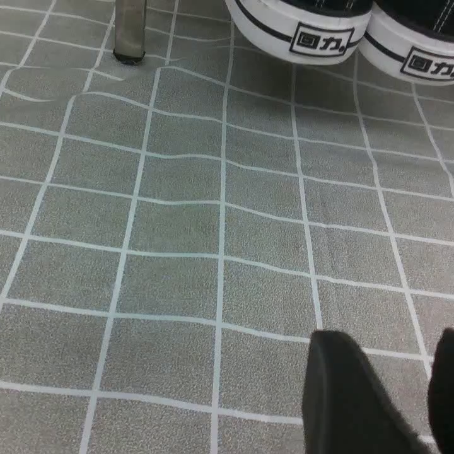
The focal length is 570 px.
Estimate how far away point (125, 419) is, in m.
0.230
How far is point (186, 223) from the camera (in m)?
0.311
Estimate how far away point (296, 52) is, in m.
0.320
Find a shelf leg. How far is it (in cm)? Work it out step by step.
Location: (130, 32)
Edges: (113, 31), (145, 32)
Size in the image = sqrt((145 - 113)**2 + (32 - 31)**2) = 32 px
Physical size ~ 2.3 cm
Distance from the camera = focal length * physical size / size in the image = 570 * 2.3 / 32 = 41.0 cm
